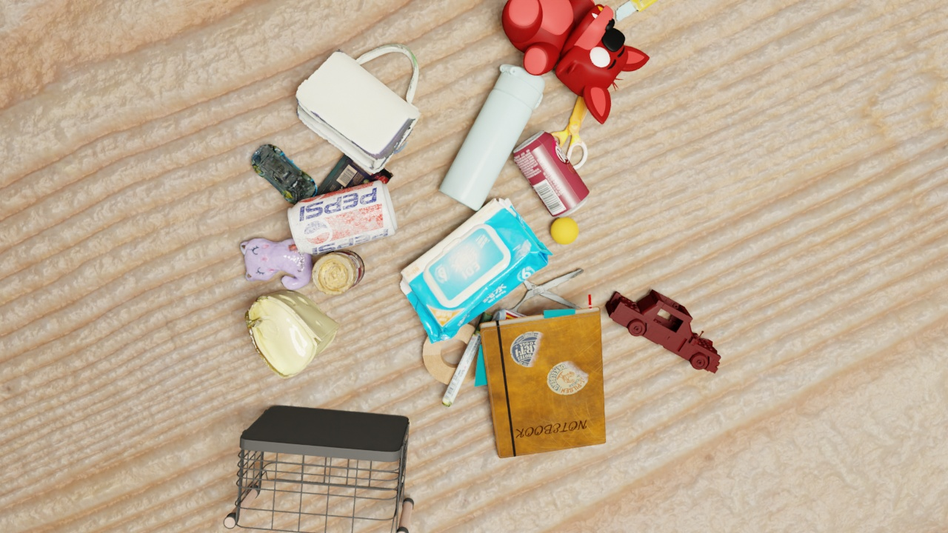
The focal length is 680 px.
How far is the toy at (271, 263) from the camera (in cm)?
97.6
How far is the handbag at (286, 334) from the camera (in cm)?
94.1
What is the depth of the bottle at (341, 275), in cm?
94.2
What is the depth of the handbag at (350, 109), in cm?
95.3
